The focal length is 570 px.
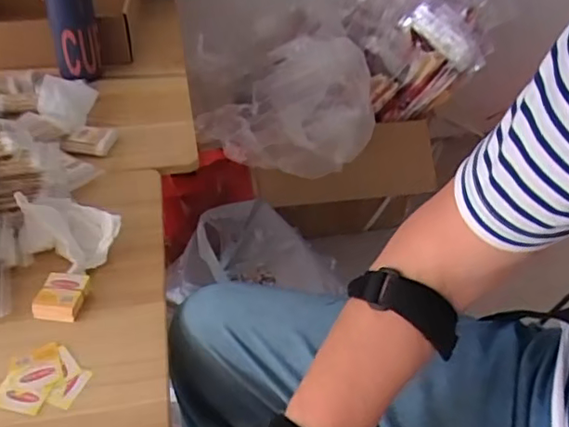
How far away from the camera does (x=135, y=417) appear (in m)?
0.47

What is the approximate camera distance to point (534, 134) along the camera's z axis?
0.29 meters

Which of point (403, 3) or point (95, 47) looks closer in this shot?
point (95, 47)

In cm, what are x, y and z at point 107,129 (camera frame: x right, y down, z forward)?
(-24.7, -11.7, 79.4)

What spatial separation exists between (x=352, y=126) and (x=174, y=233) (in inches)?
17.15

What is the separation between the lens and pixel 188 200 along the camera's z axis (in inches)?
47.13

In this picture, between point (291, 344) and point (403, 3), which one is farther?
point (403, 3)

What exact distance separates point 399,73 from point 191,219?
21.14 inches

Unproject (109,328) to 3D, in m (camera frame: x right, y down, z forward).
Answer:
(-0.166, 0.109, 0.541)

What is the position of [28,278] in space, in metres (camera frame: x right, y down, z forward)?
(-0.263, 0.066, 0.585)

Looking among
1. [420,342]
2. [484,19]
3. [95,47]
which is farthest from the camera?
[484,19]

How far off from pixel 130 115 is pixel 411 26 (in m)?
0.68

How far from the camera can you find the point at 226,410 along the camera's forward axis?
1.803 feet

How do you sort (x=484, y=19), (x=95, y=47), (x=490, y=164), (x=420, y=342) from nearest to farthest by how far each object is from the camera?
(x=490, y=164), (x=420, y=342), (x=95, y=47), (x=484, y=19)

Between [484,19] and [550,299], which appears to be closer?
[550,299]

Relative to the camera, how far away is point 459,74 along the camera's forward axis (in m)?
1.18

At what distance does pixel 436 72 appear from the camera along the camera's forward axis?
3.861ft

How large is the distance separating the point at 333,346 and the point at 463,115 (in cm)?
107.8

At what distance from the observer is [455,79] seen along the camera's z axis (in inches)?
46.43

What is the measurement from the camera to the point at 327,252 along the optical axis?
132.9 cm

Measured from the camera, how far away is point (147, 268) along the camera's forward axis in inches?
23.67

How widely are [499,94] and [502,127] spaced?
1.14 m

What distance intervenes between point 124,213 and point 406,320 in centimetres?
40.9
